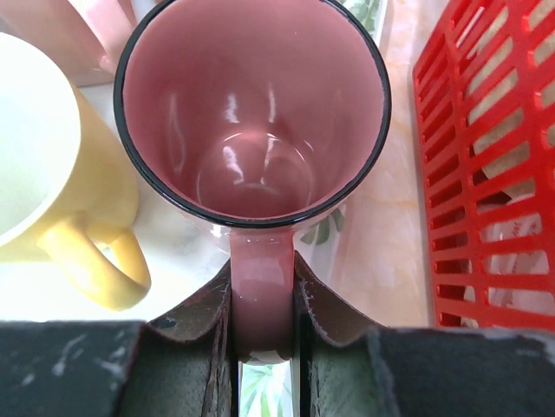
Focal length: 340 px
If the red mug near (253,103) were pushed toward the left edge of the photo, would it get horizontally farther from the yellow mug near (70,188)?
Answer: no
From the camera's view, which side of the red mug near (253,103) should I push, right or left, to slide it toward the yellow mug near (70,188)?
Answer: right
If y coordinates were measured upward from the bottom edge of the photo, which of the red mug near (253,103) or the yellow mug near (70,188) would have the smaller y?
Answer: the yellow mug
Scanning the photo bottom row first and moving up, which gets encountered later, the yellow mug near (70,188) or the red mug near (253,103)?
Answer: the red mug
